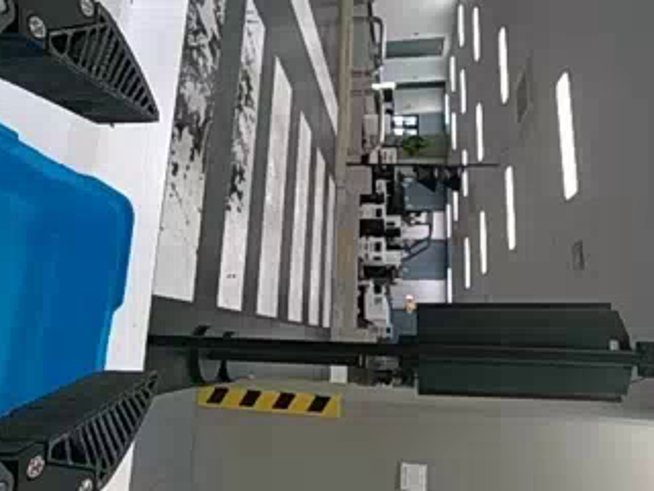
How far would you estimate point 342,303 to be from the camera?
23.206 ft

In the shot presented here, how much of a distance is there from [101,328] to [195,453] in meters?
2.170

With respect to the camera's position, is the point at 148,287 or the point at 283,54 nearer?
the point at 148,287

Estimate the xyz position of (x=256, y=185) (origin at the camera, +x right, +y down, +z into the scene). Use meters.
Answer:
(-0.534, -0.456, 3.345)

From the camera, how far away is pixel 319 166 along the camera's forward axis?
5717mm

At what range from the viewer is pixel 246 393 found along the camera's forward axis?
2.345 meters

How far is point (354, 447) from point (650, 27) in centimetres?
326.0

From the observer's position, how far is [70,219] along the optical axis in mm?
469

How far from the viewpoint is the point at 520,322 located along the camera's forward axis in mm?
1598

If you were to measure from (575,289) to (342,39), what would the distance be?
5.224 m

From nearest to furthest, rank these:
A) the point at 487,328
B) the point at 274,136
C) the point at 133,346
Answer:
the point at 133,346
the point at 487,328
the point at 274,136

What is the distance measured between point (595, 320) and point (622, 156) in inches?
91.65

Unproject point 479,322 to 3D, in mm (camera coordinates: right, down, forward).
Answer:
(550, 278, 1615)

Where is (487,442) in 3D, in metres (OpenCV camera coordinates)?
(0.765, 0.943, 2.126)

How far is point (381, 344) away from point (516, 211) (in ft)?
18.218

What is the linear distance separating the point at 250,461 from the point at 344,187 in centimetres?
530.9

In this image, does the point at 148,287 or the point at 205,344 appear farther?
the point at 205,344

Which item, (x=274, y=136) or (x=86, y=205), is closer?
(x=86, y=205)

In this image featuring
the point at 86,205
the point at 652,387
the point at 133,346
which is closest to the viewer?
the point at 86,205

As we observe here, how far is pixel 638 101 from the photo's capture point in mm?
3077

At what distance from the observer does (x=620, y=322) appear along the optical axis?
155.3 cm

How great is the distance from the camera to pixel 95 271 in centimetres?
46.6

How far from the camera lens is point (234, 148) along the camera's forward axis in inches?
113.77
